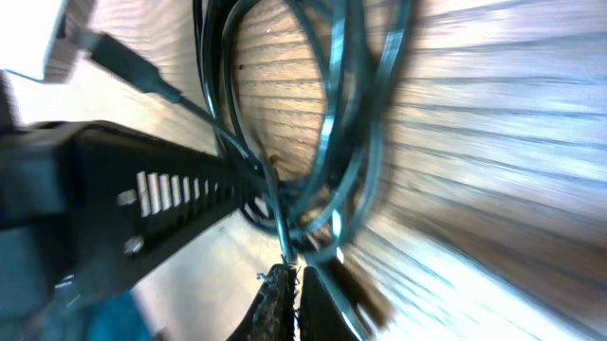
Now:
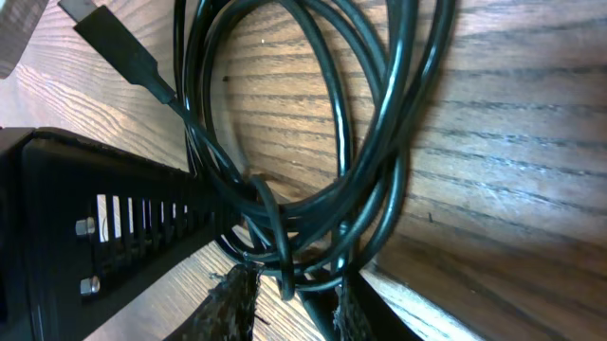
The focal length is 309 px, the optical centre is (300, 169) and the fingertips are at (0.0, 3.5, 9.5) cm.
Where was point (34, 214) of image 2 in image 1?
[86, 189]
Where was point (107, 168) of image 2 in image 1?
[143, 151]
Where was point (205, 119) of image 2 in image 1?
[225, 105]
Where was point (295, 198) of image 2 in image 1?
[299, 173]
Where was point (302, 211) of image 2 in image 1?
[297, 188]
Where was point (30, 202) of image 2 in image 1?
[82, 179]
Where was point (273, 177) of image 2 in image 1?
[285, 155]
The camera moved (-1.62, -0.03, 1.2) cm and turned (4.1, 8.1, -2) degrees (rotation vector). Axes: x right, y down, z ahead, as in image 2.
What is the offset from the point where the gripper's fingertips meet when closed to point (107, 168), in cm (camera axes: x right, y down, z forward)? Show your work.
In image 1: (143, 151)
Lens distortion: small
Without the rotation = (143, 151) rotated by (-4.1, -8.1, 2) degrees = (84, 166)
Parallax in x = 84 - 107 = -23 px
Pixels from centre = 84 - 300 = -216 px
Depth = (focal length * move right - pixels from centre * move ahead) / parallax = (309 * (-1.62) - (-216) * 1.2) / (-23) = (-500.58 - (-259.2)) / (-23) = -241.38 / (-23) = 10.5 cm
Right of the camera = (x - centre x) * depth / focal length = (107 - 300) * 10.5 / 309 = -6.6 cm
Down from the camera = (y - centre y) * depth / focal length = (168 - 169) * 10.5 / 309 = 0.0 cm
Offset = (right, down, depth) - fingertips = (-6.6, 0.0, 10.5) - (0.0, 3.5, 9.5) = (-6.6, -3.5, 1.0) cm
Between the fingers? no
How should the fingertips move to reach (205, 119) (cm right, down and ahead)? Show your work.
In image 1: (225, 105)
Lens distortion: small
Without the rotation = (225, 105) rotated by (-4.1, -8.1, 2) degrees = (180, 122)
Parallax in x = 180 - 205 = -25 px
Pixels from centre = 180 - 300 = -120 px
Depth = (focal length * move right - pixels from centre * move ahead) / parallax = (309 * (-1.62) - (-120) * 1.2) / (-25) = (-500.58 - (-144)) / (-25) = -356.58 / (-25) = 14.3 cm
Right of the camera = (x - centre x) * depth / focal length = (205 - 300) * 14.3 / 309 = -4.4 cm
Down from the camera = (y - centre y) * depth / focal length = (119 - 169) * 14.3 / 309 = -2.3 cm
Offset = (right, down, depth) - fingertips = (-4.4, -2.3, 14.3) - (0.0, 3.5, 9.5) = (-4.4, -5.8, 4.8) cm
Between the fingers? no
